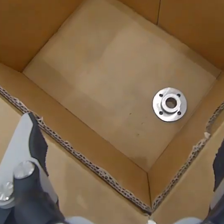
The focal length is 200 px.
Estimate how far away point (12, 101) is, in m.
0.197
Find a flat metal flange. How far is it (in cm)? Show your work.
Pixel: (169, 104)
Edge pixels: (169, 87), (169, 122)
Apparent size = 122 - 87 = 35 px
Physical size ≈ 5.9 cm
Distance from the camera = focal length · physical size / apparent size = 200 · 5.9 / 35 = 33.7 cm
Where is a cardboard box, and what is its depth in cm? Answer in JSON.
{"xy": [206, 14], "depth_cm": 25.3}
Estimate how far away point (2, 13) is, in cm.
24.8
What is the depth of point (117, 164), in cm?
24.9
